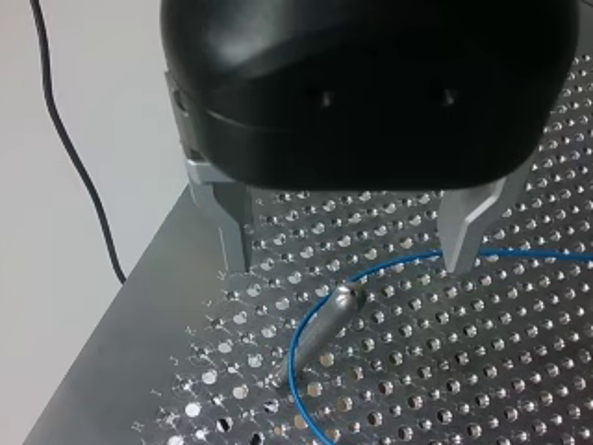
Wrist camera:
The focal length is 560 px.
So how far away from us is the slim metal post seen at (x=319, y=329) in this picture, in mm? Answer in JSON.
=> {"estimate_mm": 226}
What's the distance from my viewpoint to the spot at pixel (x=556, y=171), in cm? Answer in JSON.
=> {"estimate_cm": 44.2}
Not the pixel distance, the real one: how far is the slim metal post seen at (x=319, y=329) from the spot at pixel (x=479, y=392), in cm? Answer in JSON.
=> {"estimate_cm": 18.0}
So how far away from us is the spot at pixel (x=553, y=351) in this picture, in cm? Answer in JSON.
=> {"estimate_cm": 37.5}
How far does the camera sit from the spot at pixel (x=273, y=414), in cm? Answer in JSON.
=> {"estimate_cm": 32.7}
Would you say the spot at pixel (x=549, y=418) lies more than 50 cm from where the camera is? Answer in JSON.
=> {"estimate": false}
